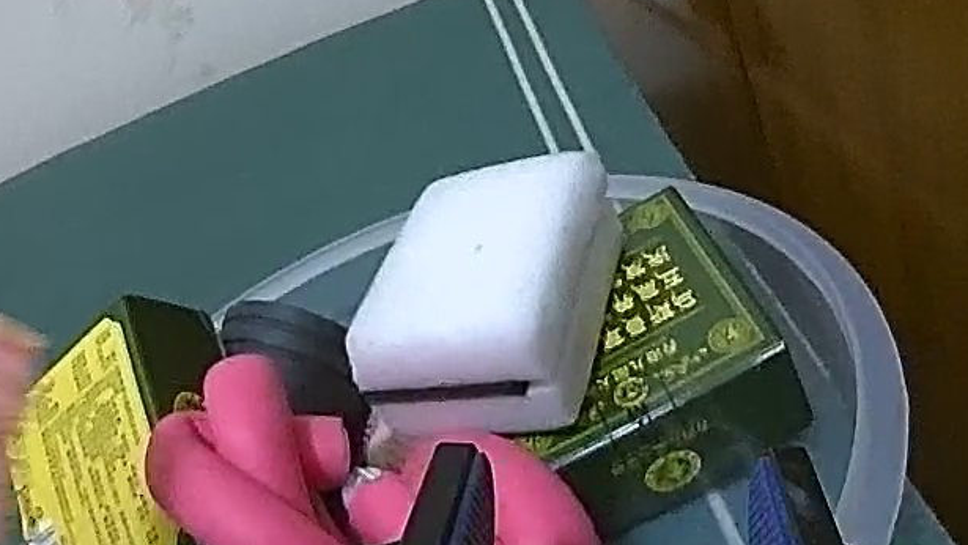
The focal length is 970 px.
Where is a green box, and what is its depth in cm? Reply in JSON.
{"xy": [672, 363], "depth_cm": 20.5}
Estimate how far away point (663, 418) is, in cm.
19.8
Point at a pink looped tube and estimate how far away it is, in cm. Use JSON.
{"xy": [254, 503], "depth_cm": 16.6}
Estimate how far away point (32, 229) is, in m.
0.43
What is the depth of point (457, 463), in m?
0.11
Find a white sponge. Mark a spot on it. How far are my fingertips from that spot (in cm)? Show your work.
Where the fingertips would meet: at (615, 478), depth ≈ 12.9 cm
White sponge: at (485, 298), depth ≈ 19.9 cm
Forward = object depth - fingertip depth = 19.9 - 12.9 = 7.0 cm
Right of the fingertips ≈ -2.6 cm
Down from the fingertips ≈ -1.9 cm
Straight-line distance = sqrt(forward^2 + right^2 + down^2) = sqrt(7.0^2 + (-2.6)^2 + (-1.9)^2) = 7.7 cm
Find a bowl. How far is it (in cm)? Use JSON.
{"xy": [847, 315], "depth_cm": 20.2}
